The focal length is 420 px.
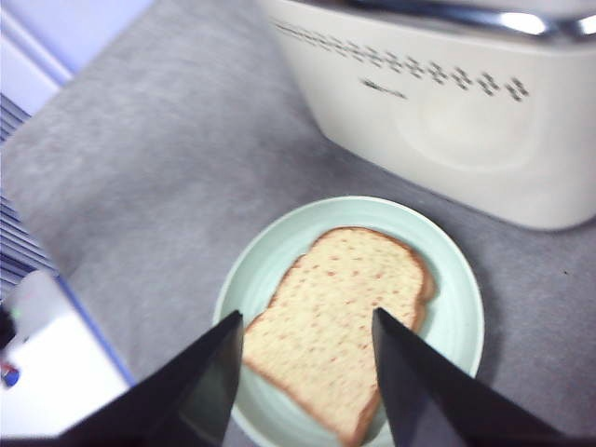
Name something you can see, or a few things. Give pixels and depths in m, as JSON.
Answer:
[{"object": "bread", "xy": [345, 308], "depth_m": 0.311}]

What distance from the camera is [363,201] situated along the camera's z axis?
0.345 metres

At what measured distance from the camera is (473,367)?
266 mm

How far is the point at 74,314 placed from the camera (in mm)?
424

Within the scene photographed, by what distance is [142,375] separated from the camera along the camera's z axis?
36.5 centimetres

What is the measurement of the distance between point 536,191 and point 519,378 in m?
0.118

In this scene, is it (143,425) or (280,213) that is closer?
(143,425)

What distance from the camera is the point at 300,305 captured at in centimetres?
32.4

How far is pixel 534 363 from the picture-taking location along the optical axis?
0.267m

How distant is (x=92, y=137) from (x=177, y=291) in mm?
300

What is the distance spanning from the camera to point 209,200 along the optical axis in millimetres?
439

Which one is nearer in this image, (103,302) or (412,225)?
(412,225)

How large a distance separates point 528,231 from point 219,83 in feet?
1.296

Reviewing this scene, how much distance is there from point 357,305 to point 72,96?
1.886ft

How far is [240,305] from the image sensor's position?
35.9cm

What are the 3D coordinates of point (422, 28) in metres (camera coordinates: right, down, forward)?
(0.056, -0.093, 0.202)

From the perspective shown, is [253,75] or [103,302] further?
[253,75]

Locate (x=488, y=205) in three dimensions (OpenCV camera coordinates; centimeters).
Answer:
(12.8, -1.2, 29.5)
